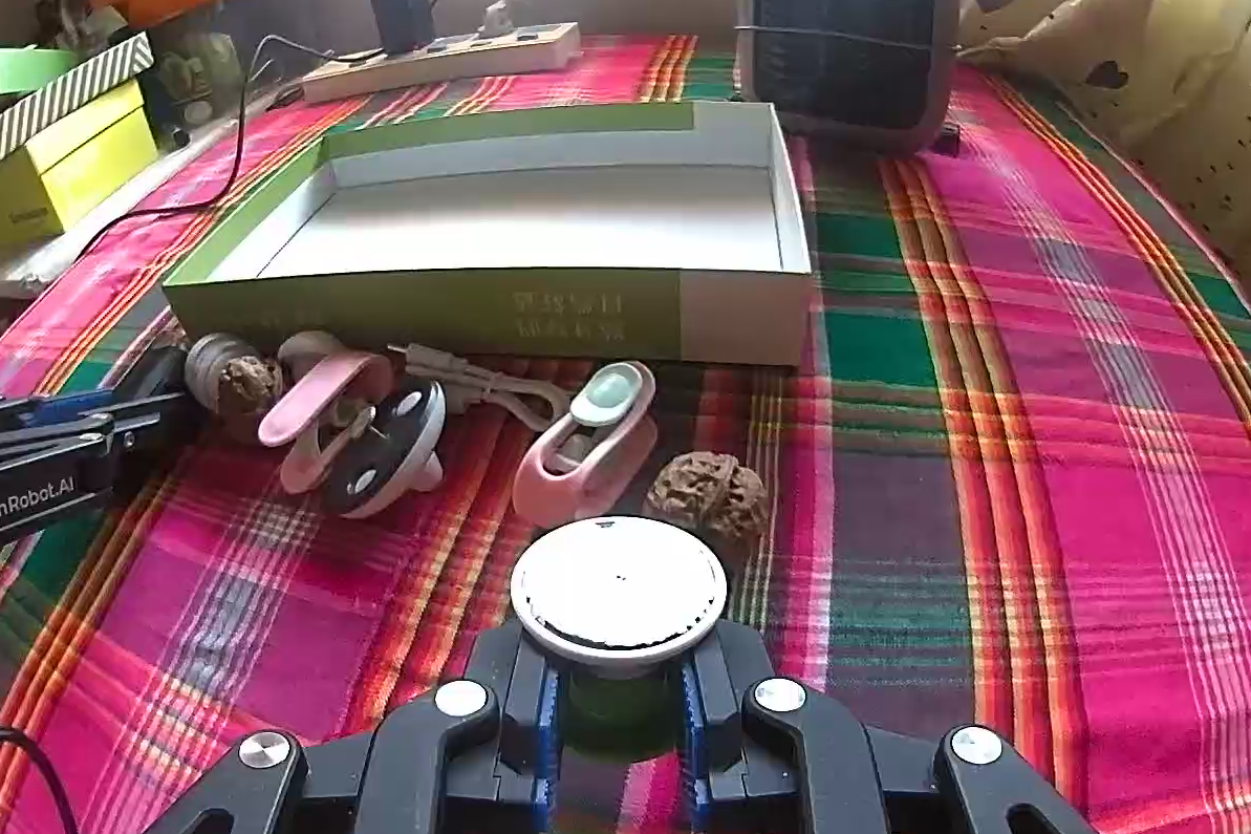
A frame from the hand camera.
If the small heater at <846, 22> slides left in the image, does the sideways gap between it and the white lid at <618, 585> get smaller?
Yes.
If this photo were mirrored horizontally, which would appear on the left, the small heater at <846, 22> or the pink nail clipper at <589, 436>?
The small heater.
